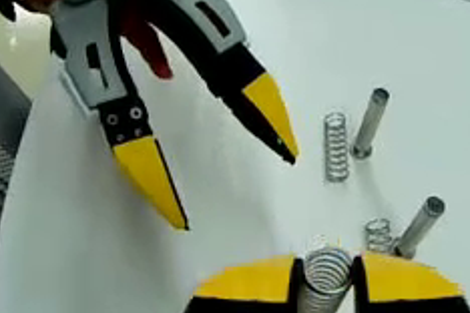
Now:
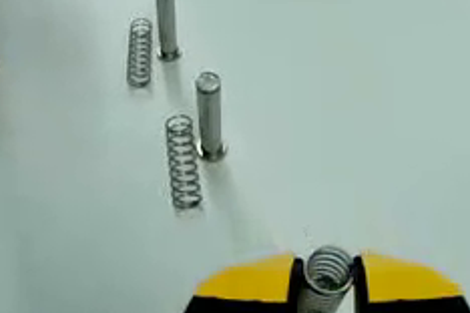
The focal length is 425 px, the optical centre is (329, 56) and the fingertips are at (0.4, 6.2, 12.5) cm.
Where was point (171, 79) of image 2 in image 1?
[365, 177]
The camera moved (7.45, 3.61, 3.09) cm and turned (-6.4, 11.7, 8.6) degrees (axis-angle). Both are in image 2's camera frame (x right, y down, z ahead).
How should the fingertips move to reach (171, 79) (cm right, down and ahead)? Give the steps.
Same point in image 1: (365, 177)
Lens distortion: too large to triangulate
Depth by eye ≈ 25.5 cm
Right of the camera ≈ -10.0 cm
Down from the camera ≈ 1.4 cm
From the fingertips = (right, down, depth) - fingertips = (-10.0, 1.4, 25.5) - (0.4, 6.2, 12.5) = (-10.4, -4.8, 13.0) cm
Would the fingertips close on that exact spot? no
